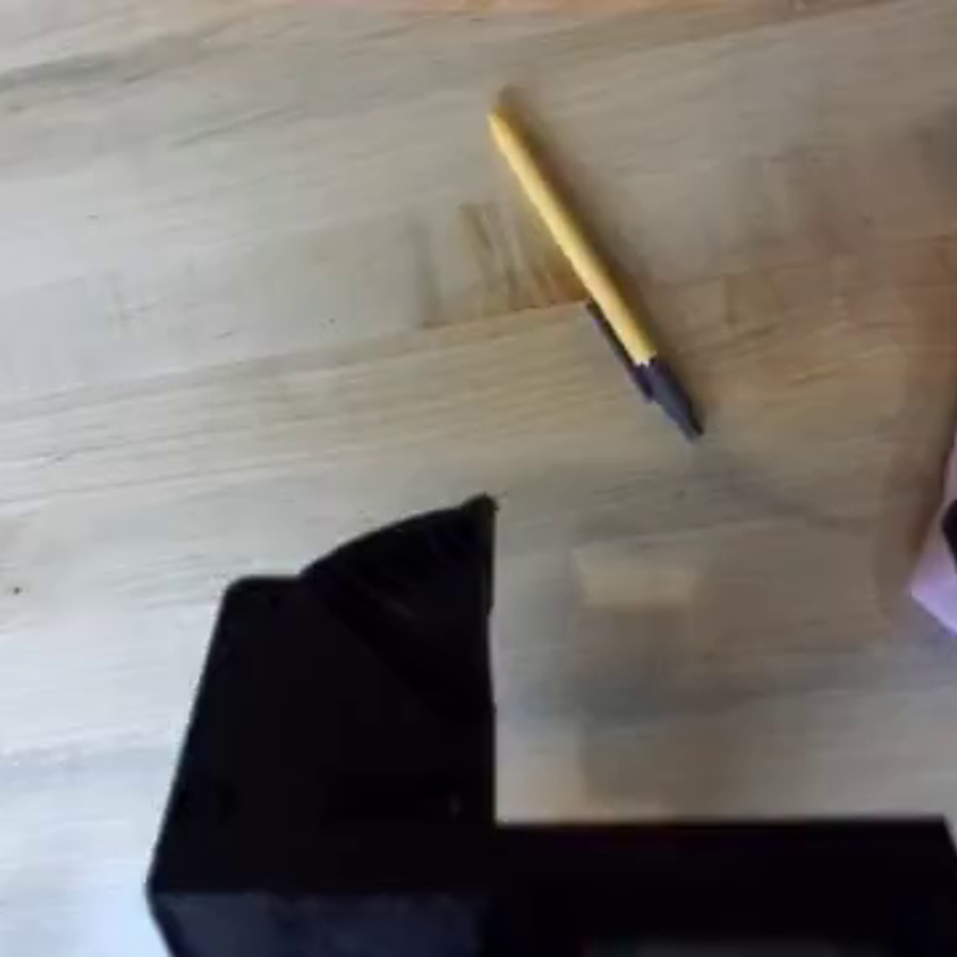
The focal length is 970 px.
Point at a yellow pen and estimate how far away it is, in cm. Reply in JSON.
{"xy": [586, 261], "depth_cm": 36.2}
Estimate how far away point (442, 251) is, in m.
0.38
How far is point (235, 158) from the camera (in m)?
0.39
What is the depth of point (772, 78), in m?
0.37
